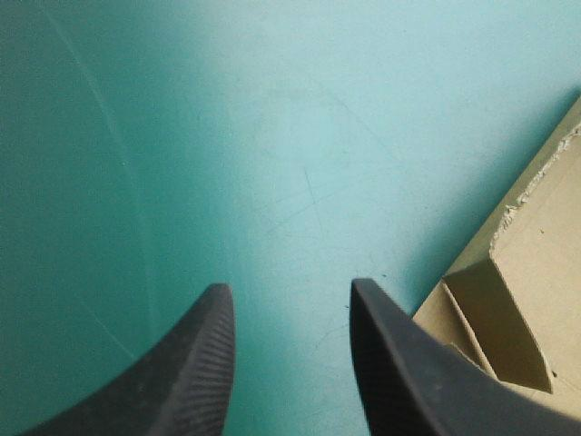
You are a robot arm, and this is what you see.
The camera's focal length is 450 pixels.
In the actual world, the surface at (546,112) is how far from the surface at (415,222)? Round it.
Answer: The distance of the surface at (546,112) from the surface at (415,222) is about 17 centimeters.
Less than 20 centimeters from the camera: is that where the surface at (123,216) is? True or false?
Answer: false
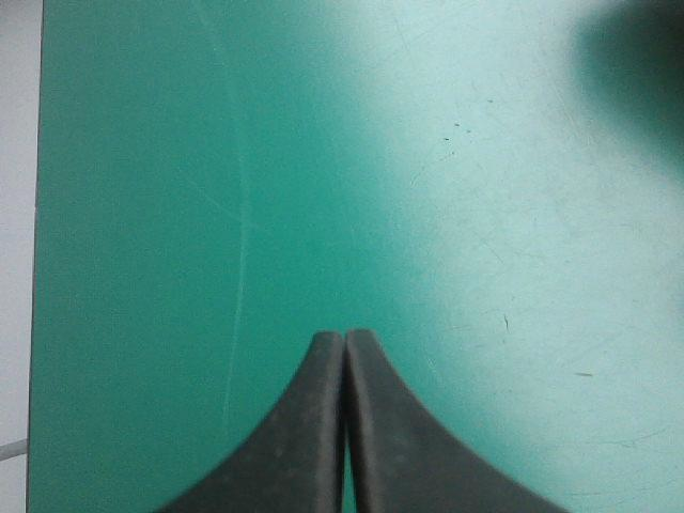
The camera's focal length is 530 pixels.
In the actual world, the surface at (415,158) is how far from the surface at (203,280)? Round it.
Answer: The distance of the surface at (415,158) from the surface at (203,280) is about 18 centimeters.
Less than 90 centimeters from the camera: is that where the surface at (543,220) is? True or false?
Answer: true
